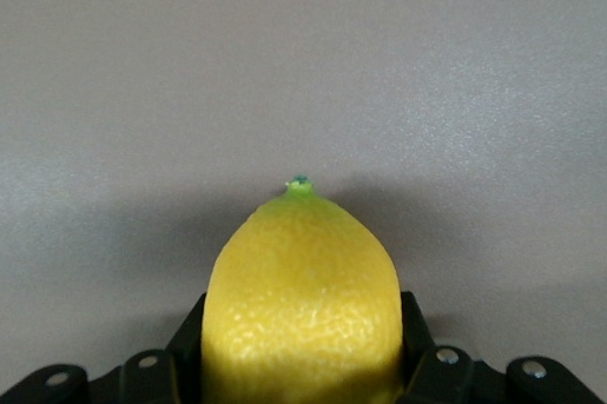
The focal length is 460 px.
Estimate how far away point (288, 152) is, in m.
0.170
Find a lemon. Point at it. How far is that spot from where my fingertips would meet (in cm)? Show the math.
Where the fingertips would meet: at (308, 310), depth ≈ 16.4 cm
Lemon: at (303, 316), depth ≈ 12.1 cm
Ahead = object depth − fingertip depth = 12.1 − 16.4 = -4.3 cm
Right of the fingertips ≈ 0.1 cm
Down from the fingertips ≈ -1.4 cm
Distance = √(ahead² + right² + down²) = √((-4.3)² + 0.1² + (-1.4)²) = 4.5 cm
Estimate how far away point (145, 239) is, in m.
0.173
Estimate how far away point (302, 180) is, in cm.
16.8
